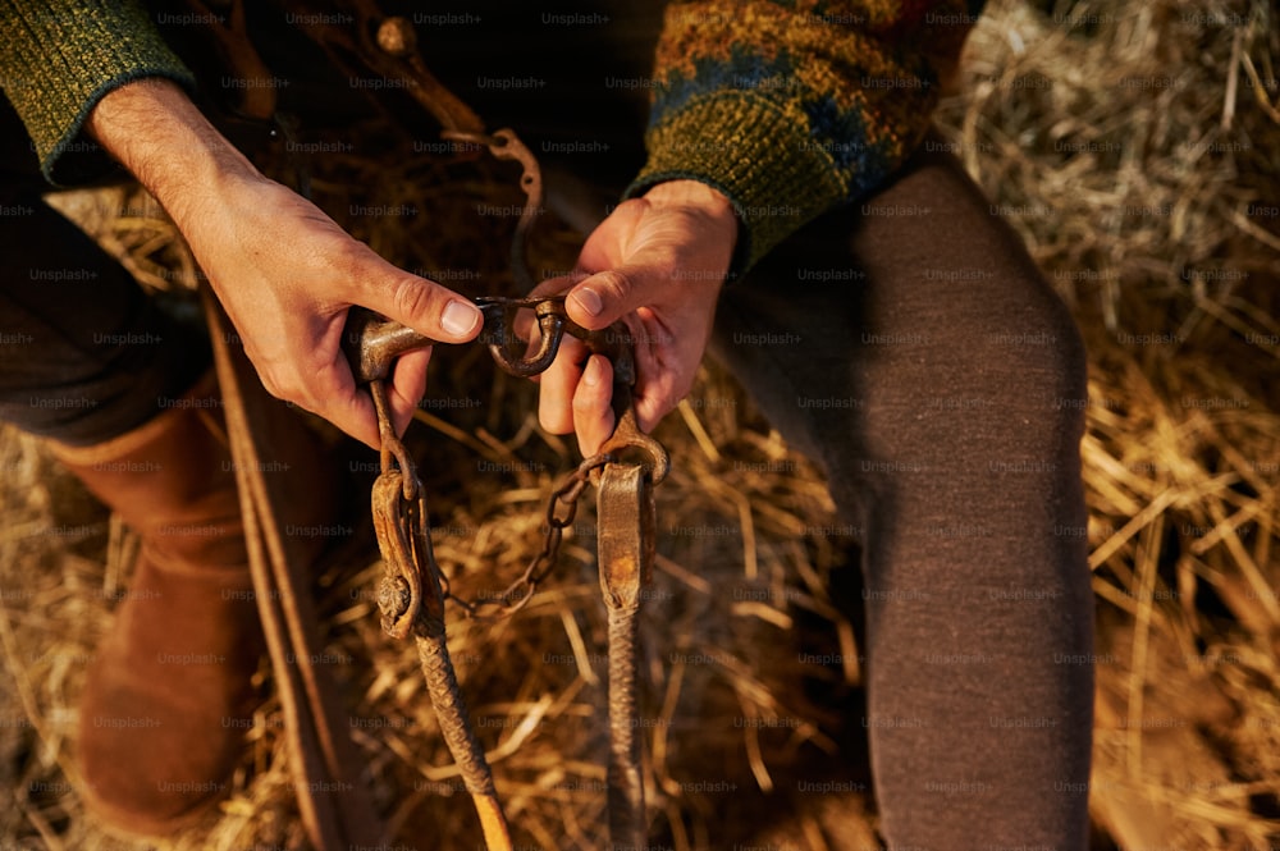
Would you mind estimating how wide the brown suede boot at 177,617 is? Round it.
3 inches
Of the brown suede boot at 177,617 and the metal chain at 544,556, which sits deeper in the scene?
the brown suede boot
